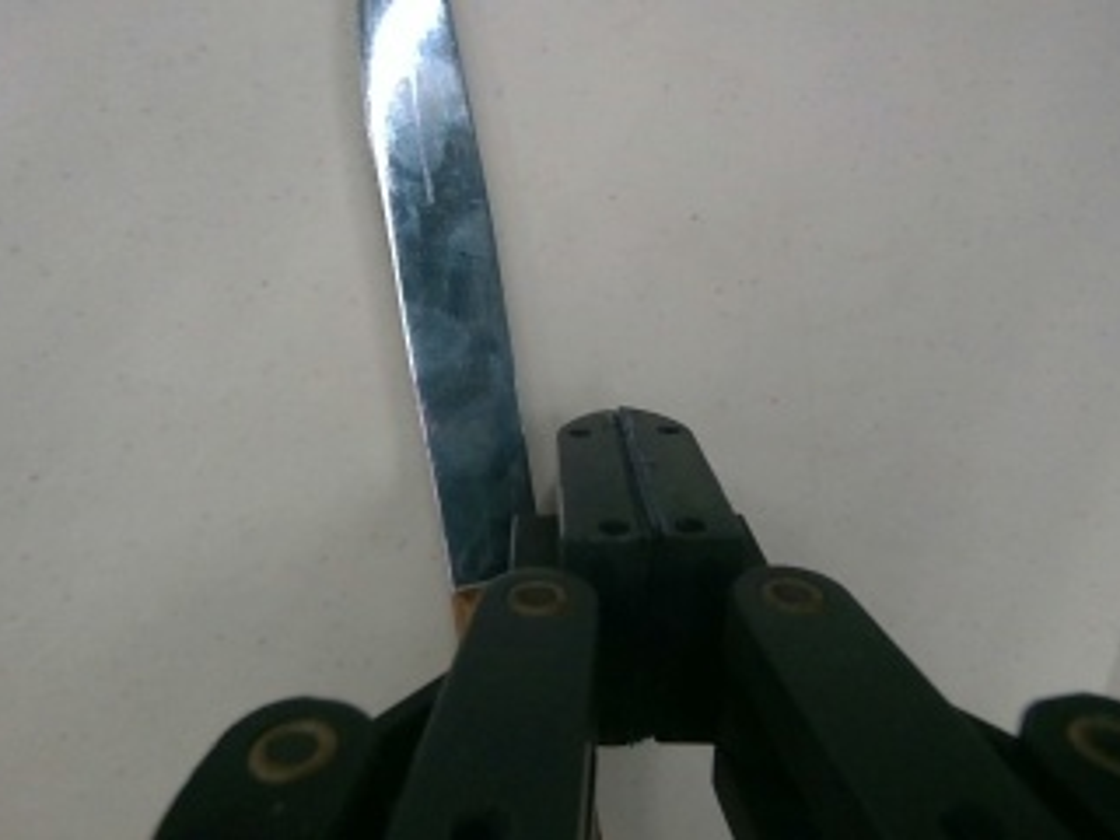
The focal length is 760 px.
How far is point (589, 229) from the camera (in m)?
0.119
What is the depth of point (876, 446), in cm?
12.6
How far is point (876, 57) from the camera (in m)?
0.134
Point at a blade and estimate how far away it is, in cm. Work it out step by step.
Position in the image: (418, 124)
Endpoints: (401, 296), (498, 279)
Size in pixels = √((498 - 401)² + (296 - 279)²) = 98 px
Real size ≈ 1.4 cm
Distance = focal length × real size / size in pixels = 760 × 1.4 / 98 = 10.9 cm
